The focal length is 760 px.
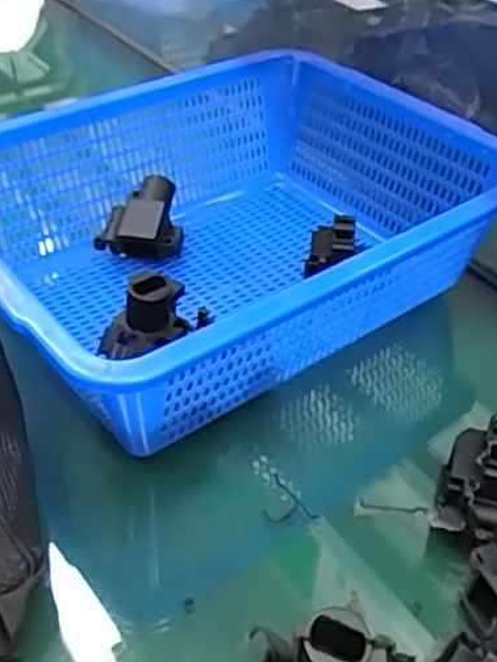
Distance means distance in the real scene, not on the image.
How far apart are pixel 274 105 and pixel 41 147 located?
0.237 meters

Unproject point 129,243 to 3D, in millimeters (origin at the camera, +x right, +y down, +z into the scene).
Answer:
(-99, -73, 630)

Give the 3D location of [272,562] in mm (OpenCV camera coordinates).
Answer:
(19, 178, 588)

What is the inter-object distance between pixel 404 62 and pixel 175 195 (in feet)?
0.994

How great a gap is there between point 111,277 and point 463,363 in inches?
12.41

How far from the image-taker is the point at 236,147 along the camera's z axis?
732 mm

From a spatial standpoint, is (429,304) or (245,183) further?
(245,183)

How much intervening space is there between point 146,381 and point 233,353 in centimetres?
8.5

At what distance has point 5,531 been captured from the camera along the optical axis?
388mm

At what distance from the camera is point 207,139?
71.2 centimetres

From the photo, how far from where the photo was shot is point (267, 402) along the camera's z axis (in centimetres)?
54.2

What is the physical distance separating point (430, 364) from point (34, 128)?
0.383 m

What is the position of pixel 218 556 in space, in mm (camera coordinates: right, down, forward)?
(-22, 167, 566)

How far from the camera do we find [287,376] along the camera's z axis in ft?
1.749

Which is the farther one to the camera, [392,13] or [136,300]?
[392,13]

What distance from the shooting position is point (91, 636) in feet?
3.799

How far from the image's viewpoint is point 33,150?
2.024 ft

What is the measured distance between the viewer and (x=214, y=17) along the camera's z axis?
1.205 metres

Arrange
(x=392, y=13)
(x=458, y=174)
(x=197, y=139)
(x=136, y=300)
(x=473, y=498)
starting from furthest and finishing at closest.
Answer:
(x=392, y=13)
(x=197, y=139)
(x=458, y=174)
(x=136, y=300)
(x=473, y=498)

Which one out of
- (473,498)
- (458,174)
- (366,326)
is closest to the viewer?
(473,498)

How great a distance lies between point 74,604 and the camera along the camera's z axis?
111.4 cm

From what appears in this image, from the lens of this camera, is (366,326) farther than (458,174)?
No

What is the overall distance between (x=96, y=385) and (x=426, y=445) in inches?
15.38
